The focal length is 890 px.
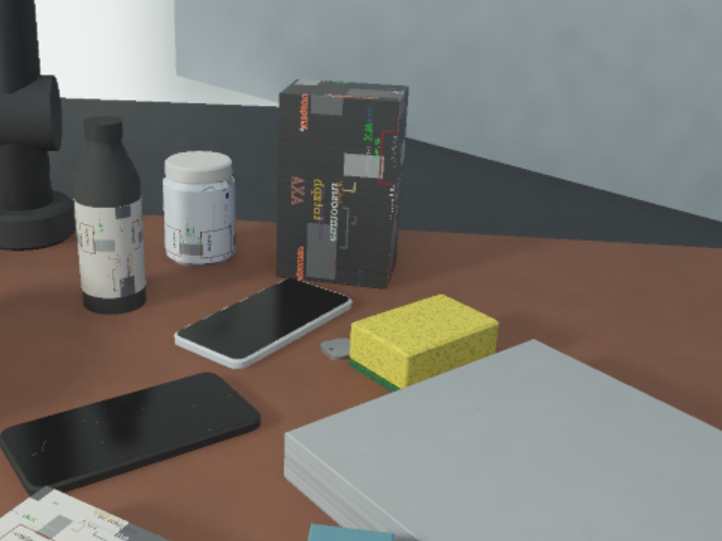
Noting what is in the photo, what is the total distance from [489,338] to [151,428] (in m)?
0.252

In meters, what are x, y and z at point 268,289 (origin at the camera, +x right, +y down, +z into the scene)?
(-0.079, 0.016, 0.751)

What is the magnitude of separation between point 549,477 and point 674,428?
0.101m

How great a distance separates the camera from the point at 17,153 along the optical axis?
80.2cm

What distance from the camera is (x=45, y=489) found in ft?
1.479

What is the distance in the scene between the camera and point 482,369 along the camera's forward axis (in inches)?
23.33

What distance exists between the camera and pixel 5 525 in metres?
0.423

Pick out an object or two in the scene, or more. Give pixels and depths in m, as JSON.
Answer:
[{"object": "sponge", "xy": [420, 341], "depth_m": 0.617}, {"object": "box", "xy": [340, 181], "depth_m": 0.752}]

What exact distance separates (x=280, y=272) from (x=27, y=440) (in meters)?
0.315

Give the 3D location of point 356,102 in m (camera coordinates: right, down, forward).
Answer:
(-0.004, -0.136, 0.724)

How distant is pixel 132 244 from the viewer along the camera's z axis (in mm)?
696

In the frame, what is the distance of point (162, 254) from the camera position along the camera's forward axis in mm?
831

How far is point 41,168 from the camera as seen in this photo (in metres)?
0.822

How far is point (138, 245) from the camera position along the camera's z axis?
0.703 metres
